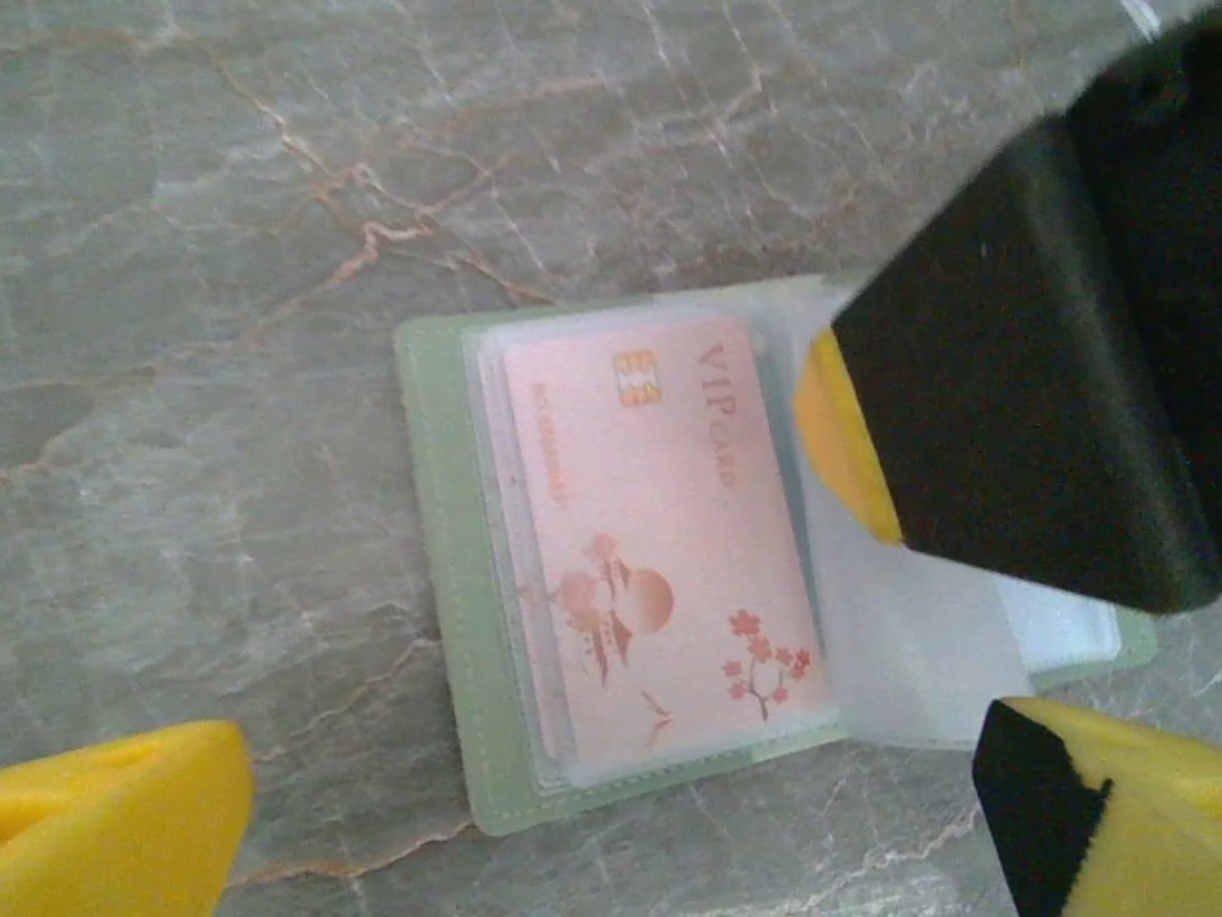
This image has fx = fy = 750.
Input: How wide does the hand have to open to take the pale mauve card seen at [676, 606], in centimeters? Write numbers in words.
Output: five centimetres
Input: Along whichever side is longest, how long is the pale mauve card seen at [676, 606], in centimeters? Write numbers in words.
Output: nine centimetres
